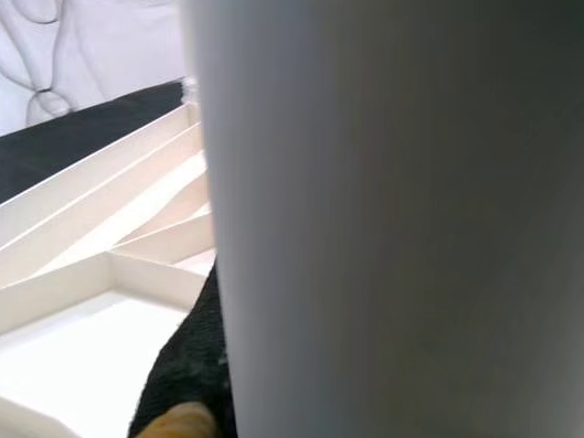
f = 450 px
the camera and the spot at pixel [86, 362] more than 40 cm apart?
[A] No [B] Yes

A

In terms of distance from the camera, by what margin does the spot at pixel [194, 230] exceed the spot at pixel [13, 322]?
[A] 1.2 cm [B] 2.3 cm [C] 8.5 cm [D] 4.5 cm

D

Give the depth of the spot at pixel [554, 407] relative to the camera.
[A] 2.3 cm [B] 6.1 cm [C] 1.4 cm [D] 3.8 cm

B

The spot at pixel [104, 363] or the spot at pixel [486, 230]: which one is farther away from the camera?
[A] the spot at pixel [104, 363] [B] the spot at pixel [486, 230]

A

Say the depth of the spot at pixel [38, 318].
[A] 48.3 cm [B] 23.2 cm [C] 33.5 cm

B

